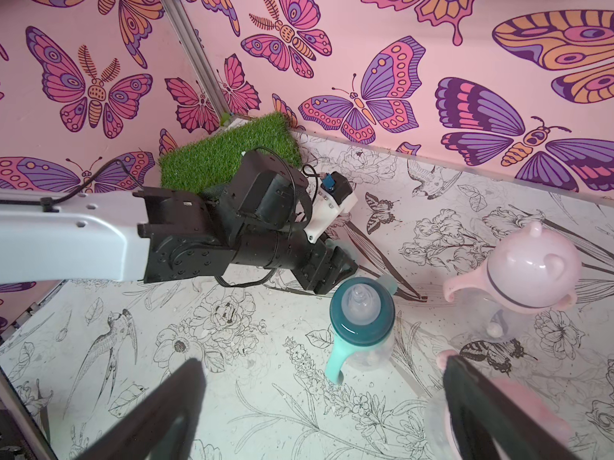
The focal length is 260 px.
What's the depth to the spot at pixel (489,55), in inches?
Approximately 15.2 inches

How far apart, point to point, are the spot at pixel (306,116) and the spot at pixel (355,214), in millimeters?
Approximately 322 millimeters

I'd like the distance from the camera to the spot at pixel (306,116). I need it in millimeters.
Approximately 685 millimeters

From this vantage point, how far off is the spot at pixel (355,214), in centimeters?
Approximately 50.9 centimeters

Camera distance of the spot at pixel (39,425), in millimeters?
Approximately 423 millimeters

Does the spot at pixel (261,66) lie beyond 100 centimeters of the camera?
Nope

